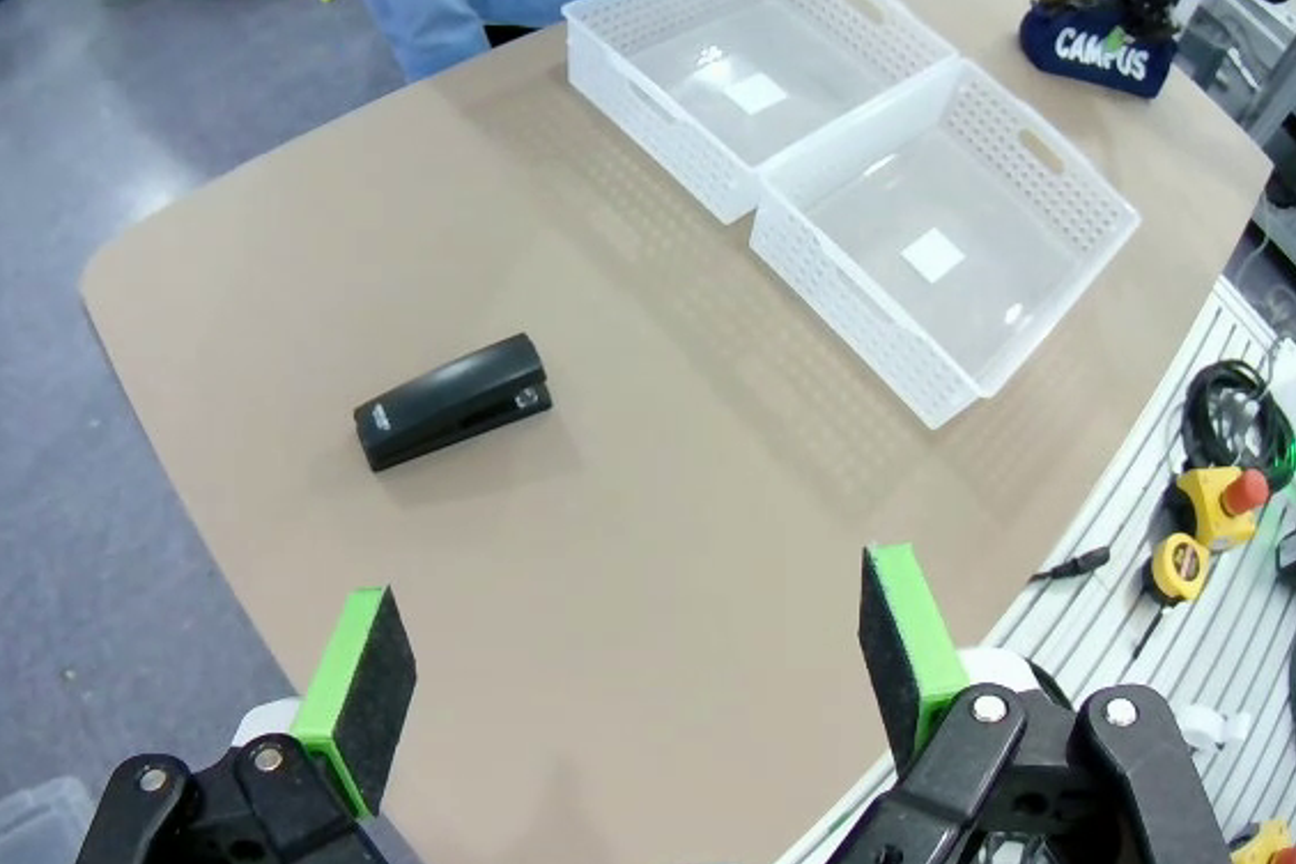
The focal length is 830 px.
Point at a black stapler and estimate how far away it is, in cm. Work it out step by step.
Pixel: (486, 389)
Endpoints: (360, 434), (544, 367)
Size in the image = sqrt((544 - 360)**2 + (434 - 367)**2) = 196 px
Actual size ~ 11.4 cm
Depth = focal length * actual size / size in the image = 830 * 11.4 / 196 = 48.3 cm
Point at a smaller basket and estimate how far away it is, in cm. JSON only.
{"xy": [940, 224], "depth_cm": 64.4}
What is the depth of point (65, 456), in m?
1.398
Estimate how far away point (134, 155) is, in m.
1.796
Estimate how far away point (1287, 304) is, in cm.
189.8
